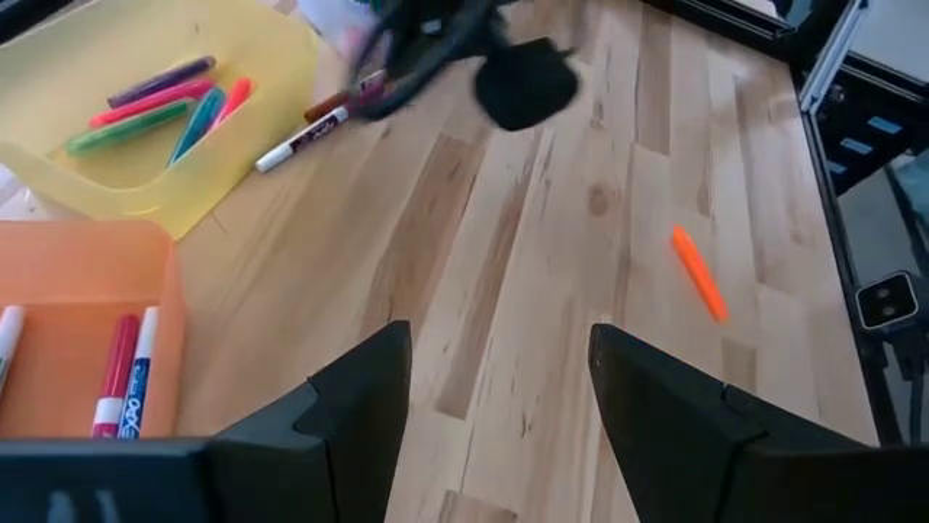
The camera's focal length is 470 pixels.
Operator: Imagine sliding the yellow bin at pixel x=121, y=41 to where the purple marker at pixel x=195, y=67 is: how far left/right, up/down and forward/back does it go, by the camera's axes? In millimetres, please. Count right and up and forward as positive. Return JSON.
Robot: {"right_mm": 32, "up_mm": -4, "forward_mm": 34}
Operator: Compared with the green marker at pixel x=140, y=124, is the yellow bin at pixel x=121, y=41 down or up in the picture? Return JSON.
Robot: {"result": "up"}
Operator: Are the fingers to the left of the green marker at pixel x=140, y=124? Return JSON.
Robot: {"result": false}
Operator: Would moving the gripper ahead by 160 mm leave its fingertips short of the green marker at pixel x=140, y=124? Return JSON.
Robot: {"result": true}
